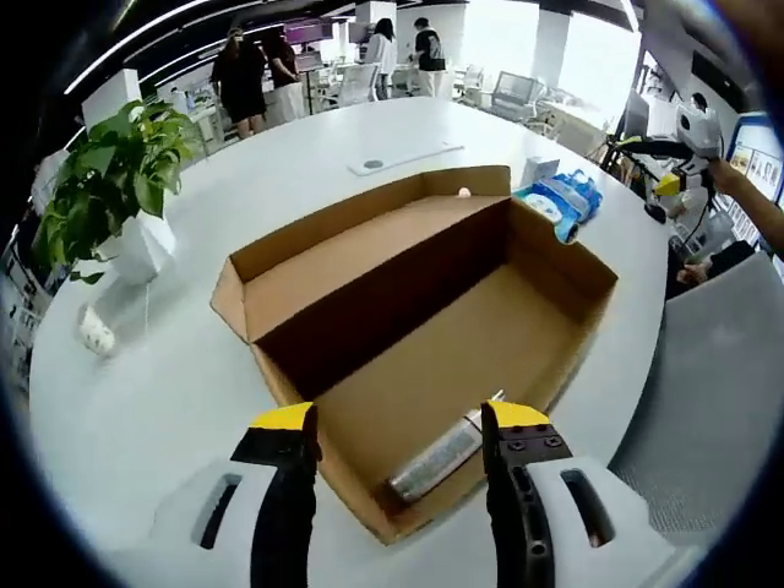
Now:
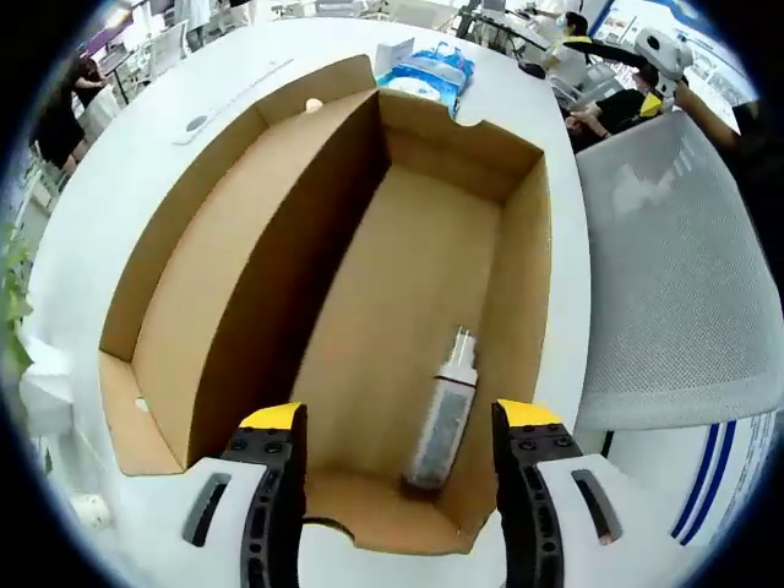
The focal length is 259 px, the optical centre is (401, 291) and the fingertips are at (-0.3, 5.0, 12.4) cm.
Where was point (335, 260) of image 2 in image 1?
[419, 319]
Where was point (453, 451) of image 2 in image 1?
[440, 477]
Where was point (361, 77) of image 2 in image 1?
[502, 184]
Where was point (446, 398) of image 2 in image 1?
[459, 434]
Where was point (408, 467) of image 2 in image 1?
[396, 472]
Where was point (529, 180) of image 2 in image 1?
[598, 302]
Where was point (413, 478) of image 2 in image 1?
[394, 482]
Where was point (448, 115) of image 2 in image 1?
[553, 232]
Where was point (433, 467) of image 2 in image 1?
[415, 481]
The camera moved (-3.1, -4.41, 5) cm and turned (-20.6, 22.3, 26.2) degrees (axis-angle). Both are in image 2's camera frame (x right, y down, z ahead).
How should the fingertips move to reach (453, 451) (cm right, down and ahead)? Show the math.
Same point in image 1: (440, 477)
Lens distortion: noticeable, but triangulation still works here
Corrected for the turn = (440, 477) rotated by (20.6, -22.3, -26.2) degrees = (388, 352)
Shift in y = 352 - 451 = -99 px
Pixels from centre = 352 - 291 = 61 px
Depth = (focal length * move down - pixels from centre * move ahead) / shift = (259 * (-4.41) - 61 * 5) / (-99) = (-1142.19 - 305) / (-99) = -1447.19 / (-99) = 14.6 cm
Right of the camera ~ 3.5 cm
Down from the camera ~ 10.7 cm
Offset = (right, down, depth) - fingertips = (3.5, 10.7, 14.6) - (-0.3, 5.0, 12.4) = (3.8, 5.7, 2.2) cm
Would closing now pinch that exact spot? no
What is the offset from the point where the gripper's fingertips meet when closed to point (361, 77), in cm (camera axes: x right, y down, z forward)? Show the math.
Same point in image 1: (502, 184)
Lens distortion: too large to triangulate
Estimated depth ~ 16.2 cm
Right of the camera ~ -3.3 cm
Down from the camera ~ -18.1 cm
Offset = (right, down, depth) - fingertips = (-3.3, -18.1, 16.2) - (-0.3, 5.0, 12.4) = (-3.0, -23.1, 3.8) cm
Would closing now pinch that exact spot? no
